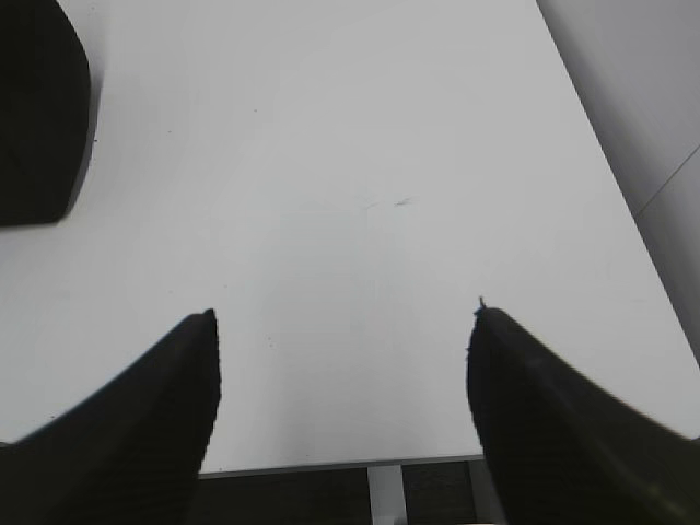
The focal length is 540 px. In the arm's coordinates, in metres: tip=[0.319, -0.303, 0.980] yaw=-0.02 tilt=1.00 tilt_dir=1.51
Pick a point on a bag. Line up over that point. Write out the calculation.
Bag: pixel (38, 121)
Going straight down, the gripper lands at: (319, 493)
Error right in the image ≈ -0.180 m
Error up in the image ≈ 0.205 m
Image right, in the arm's axes = (cos(yaw), sin(yaw)) = (cos(-0.02), sin(-0.02)) = (1.000, -0.020)
Image up, in the arm's axes = (-sin(yaw), cos(yaw)) = (0.020, 1.000)
Move = error right × image right + error up × image up = -0.180 × (1.000, -0.020) + 0.205 × (0.020, 1.000) = (-0.176, 0.209) m
New position = tip + move = (0.319, -0.303) + (-0.176, 0.209) = (0.143, -0.094) m
Distance to move = √((-0.176)² + 0.209²) = 0.273 m
Lined up before the move (within 0.02 m)? 0.273 ≥ 0.02, so no
